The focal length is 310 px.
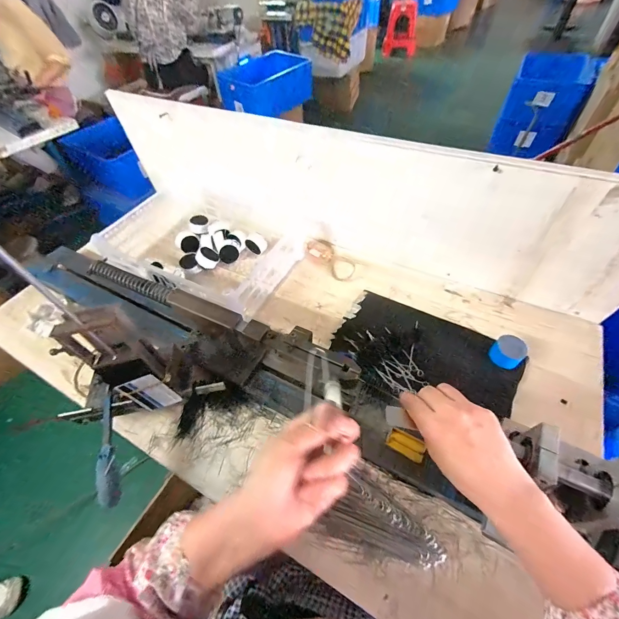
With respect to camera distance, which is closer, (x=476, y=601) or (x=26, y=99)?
(x=476, y=601)

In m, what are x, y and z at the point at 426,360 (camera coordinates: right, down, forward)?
(0.209, 0.094, 0.559)

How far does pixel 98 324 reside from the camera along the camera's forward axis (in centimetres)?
33.9

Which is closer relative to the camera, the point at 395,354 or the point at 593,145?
the point at 395,354

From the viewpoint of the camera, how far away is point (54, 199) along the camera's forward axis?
2.085m

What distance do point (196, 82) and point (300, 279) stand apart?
2.163 meters

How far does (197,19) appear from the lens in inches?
72.39

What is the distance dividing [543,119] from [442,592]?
9.104 feet

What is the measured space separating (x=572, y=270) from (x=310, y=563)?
64.3 centimetres

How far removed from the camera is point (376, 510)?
0.416 m

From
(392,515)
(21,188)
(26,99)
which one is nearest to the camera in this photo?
(392,515)

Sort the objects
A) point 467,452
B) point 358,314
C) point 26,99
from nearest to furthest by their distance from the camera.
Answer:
1. point 467,452
2. point 358,314
3. point 26,99

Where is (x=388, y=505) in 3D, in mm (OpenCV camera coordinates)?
(107, 269, 417)

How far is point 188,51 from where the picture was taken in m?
1.958

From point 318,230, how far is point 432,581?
69.9cm

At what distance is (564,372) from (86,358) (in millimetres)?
748

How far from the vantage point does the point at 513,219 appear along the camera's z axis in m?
0.547

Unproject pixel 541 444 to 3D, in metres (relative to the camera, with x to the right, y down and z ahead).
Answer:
(0.237, 0.139, 0.319)

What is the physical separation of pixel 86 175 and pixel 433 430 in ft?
8.535

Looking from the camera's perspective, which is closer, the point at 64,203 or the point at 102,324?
the point at 102,324

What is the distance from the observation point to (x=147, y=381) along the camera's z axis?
419mm

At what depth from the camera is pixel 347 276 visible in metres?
0.705

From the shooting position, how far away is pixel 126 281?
64.3 centimetres
